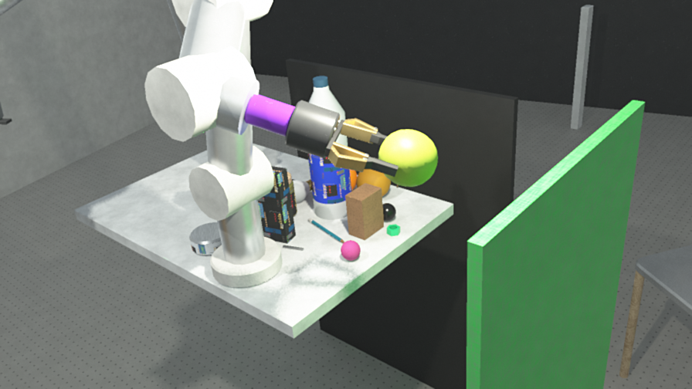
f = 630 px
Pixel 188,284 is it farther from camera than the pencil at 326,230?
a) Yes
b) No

a

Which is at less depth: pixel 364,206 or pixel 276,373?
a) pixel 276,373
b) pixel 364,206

b

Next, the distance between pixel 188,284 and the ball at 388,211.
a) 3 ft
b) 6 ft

b

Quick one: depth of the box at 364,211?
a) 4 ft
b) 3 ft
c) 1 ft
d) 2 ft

a

